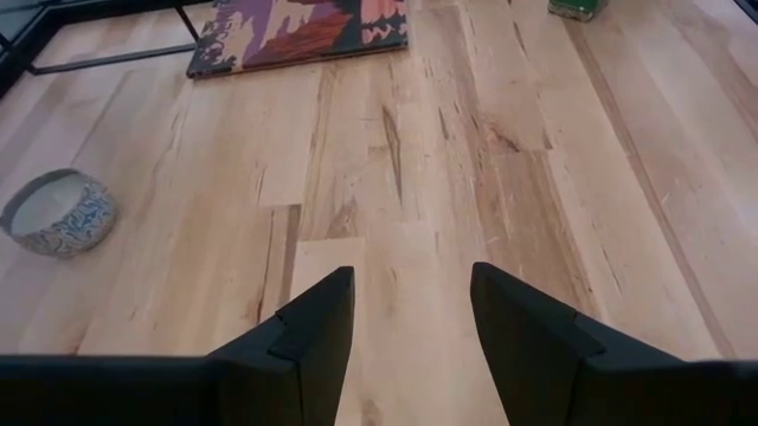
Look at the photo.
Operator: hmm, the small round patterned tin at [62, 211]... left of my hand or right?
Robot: left
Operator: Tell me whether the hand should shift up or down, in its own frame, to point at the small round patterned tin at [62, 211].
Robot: down
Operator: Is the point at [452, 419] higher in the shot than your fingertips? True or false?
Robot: false
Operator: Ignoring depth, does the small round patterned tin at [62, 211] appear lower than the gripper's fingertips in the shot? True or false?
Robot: false
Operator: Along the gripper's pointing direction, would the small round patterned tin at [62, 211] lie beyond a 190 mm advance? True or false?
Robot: false
